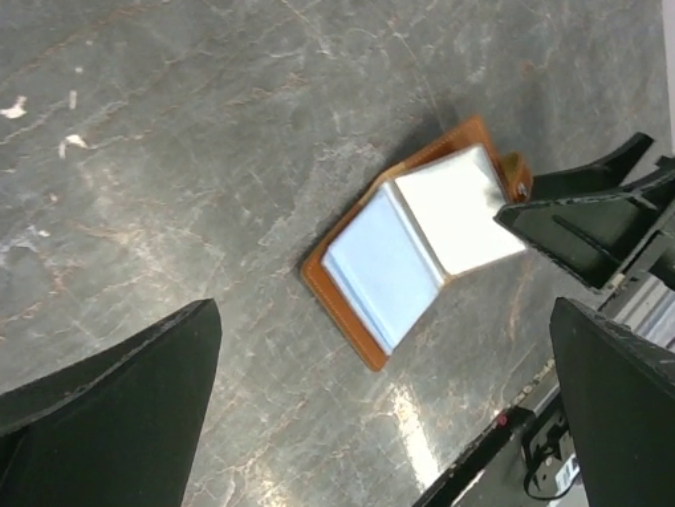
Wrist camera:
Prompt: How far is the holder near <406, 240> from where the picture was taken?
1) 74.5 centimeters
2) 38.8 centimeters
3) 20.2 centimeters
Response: 2)

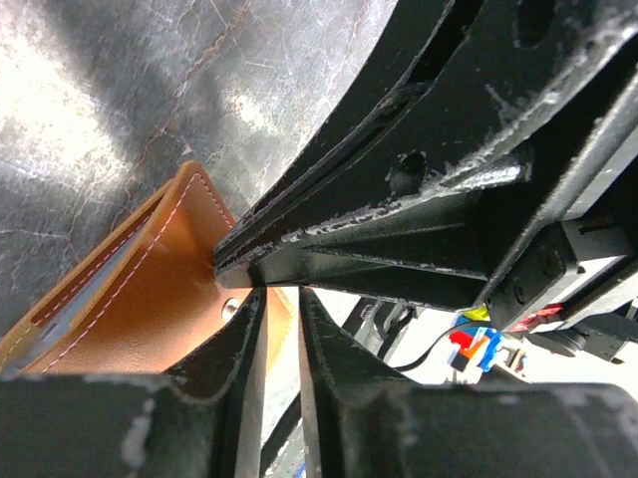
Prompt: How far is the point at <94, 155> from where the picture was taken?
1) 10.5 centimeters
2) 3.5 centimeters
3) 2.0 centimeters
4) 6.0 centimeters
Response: 1)

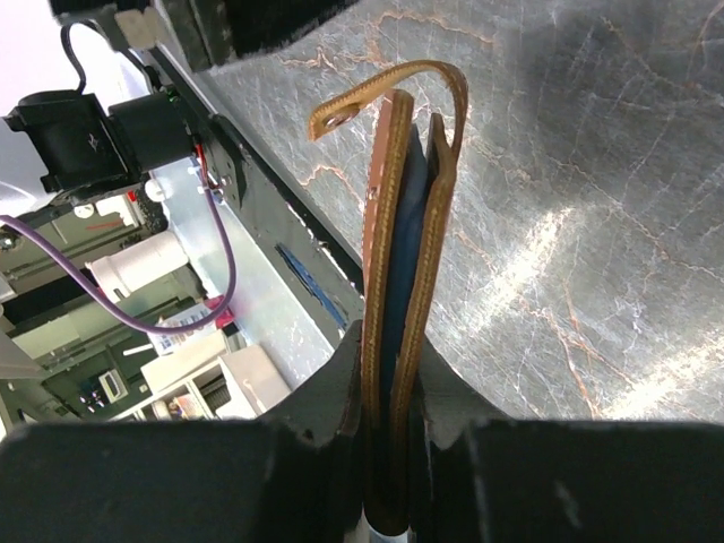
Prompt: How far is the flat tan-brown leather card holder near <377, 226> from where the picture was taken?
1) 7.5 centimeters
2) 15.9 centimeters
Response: 1)

